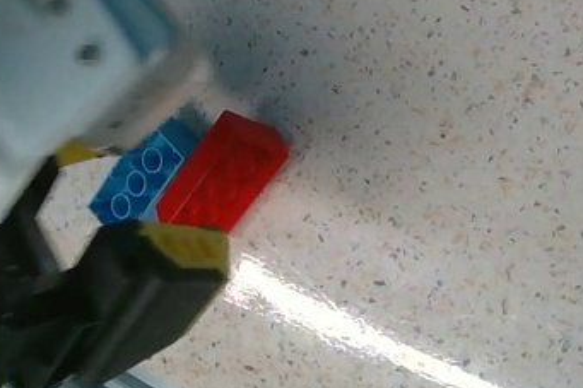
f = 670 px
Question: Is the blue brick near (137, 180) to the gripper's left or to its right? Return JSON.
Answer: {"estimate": "left"}

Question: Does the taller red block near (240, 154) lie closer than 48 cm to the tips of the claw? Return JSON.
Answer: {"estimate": true}

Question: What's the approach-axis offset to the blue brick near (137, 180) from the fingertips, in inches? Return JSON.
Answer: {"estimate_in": 8.7}

